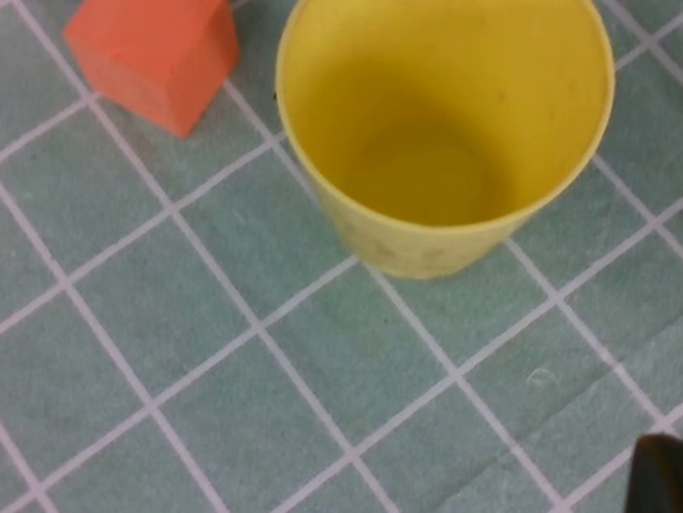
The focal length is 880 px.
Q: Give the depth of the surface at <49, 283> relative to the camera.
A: 288 millimeters
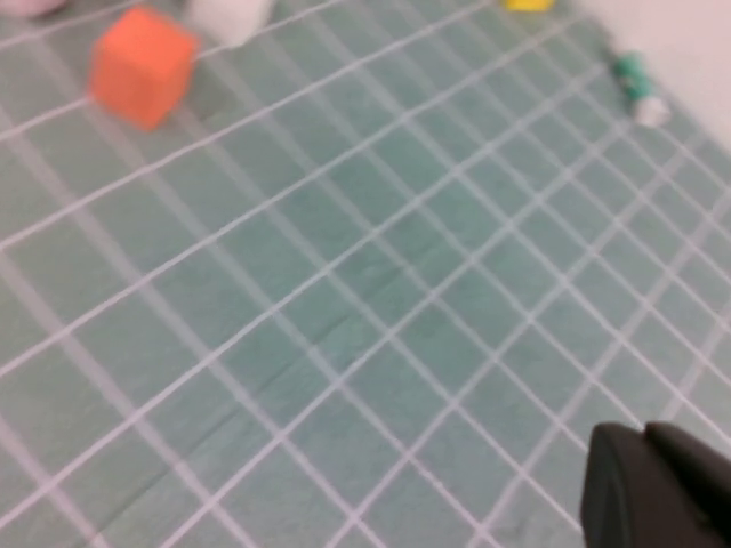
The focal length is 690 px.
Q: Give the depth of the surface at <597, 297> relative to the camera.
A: 406 millimeters
